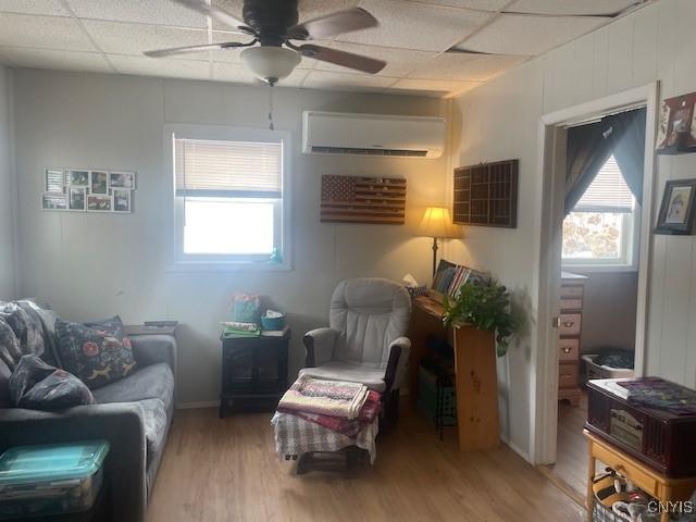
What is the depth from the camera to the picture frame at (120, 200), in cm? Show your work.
Edge pixels: (122, 189), (122, 212)
Actual size across the line of sight: about 17.0 cm
Apparent size = 212 - 189 = 23 px
Focal length: about 560 px
Distance = focal length * actual size / apparent size = 560 * 17.0 / 23 = 413.9 cm
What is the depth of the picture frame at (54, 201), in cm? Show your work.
Edge pixels: (41, 201), (67, 201)
Actual size across the line of sight: about 18.4 cm
Apparent size = 67 - 41 = 26 px
Distance = focal length * actual size / apparent size = 560 * 18.4 / 26 = 396.3 cm
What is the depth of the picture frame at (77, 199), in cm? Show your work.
Edge pixels: (77, 187), (77, 211)
Actual size across the line of sight: about 17.2 cm
Apparent size = 211 - 187 = 24 px
Distance = focal length * actual size / apparent size = 560 * 17.2 / 24 = 401.3 cm
